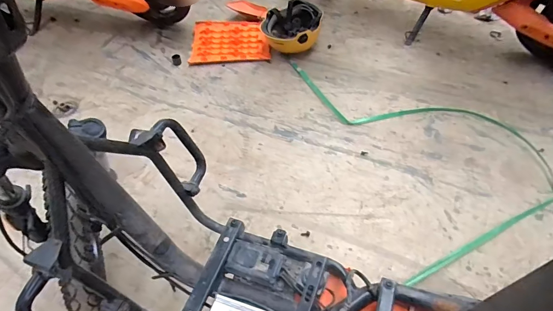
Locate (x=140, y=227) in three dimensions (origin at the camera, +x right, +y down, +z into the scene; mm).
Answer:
(-211, 112, 544)

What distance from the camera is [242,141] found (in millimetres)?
1169

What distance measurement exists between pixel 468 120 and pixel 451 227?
0.447 m

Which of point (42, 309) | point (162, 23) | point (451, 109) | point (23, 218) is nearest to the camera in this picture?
point (23, 218)

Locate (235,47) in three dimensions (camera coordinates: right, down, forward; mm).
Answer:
(-173, -453, 1469)

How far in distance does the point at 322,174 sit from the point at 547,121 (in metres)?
0.785

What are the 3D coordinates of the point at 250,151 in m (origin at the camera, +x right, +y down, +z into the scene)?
(-0.085, -0.012, 1.142)

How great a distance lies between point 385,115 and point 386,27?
56.8 centimetres

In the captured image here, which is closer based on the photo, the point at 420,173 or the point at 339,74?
the point at 420,173

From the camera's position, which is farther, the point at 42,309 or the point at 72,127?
the point at 42,309

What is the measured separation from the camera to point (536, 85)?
4.259 feet

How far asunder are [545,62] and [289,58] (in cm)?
103.0

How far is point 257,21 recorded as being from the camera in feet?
5.073

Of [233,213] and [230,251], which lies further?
[233,213]

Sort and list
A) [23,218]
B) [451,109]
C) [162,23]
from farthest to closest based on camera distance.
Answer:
[162,23] → [451,109] → [23,218]

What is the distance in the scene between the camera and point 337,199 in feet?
3.380

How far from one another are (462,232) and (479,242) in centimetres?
4.7

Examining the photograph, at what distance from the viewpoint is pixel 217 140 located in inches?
46.55

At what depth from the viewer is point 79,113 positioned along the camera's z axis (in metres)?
1.276

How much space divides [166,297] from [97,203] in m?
0.452

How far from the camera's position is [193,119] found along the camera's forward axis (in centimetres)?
125.7

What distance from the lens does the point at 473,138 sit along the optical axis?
1.161 m

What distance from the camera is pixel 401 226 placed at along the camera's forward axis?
0.972 meters
